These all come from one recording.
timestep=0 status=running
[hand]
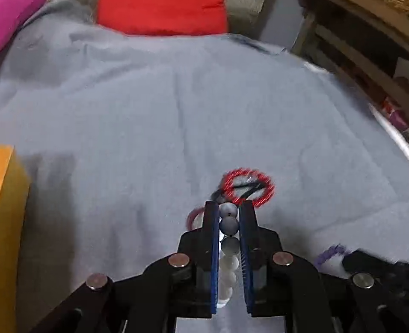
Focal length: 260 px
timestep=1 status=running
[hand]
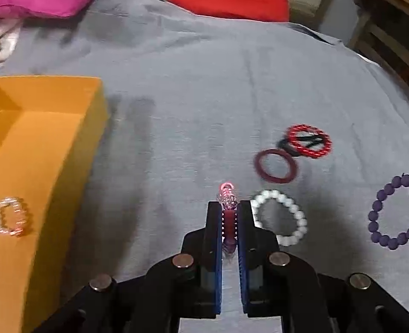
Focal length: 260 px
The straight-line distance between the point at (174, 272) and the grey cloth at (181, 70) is 40 centimeters.
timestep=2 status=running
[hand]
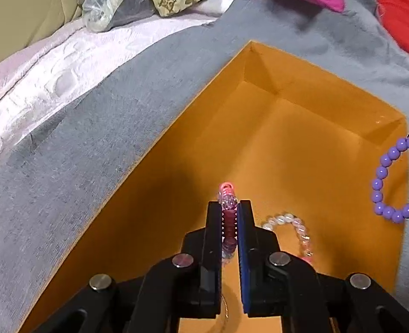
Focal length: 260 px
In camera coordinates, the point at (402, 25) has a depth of 51 centimeters.
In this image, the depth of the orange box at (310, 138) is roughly 27 centimeters.
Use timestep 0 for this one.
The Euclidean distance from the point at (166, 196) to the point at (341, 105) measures 45 centimeters.
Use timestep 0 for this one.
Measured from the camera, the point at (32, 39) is 40 centimeters away.
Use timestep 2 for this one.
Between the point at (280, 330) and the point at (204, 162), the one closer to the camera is the point at (280, 330).
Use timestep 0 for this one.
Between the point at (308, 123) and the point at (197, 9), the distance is 49 centimeters.
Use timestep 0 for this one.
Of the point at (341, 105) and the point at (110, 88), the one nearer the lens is the point at (110, 88).
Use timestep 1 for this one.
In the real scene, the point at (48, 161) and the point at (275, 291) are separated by 29 centimeters, point to point.
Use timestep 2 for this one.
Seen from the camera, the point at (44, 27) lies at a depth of 37 centimeters.
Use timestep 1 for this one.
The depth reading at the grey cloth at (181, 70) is 42 centimeters.
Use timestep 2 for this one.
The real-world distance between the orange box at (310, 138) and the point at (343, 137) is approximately 5 centimeters.
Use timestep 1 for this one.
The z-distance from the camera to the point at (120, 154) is 30 centimeters.
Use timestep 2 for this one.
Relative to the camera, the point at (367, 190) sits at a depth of 24 centimeters.
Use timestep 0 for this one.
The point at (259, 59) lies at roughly 60 centimeters from the camera.
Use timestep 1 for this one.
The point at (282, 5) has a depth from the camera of 71 centimeters.
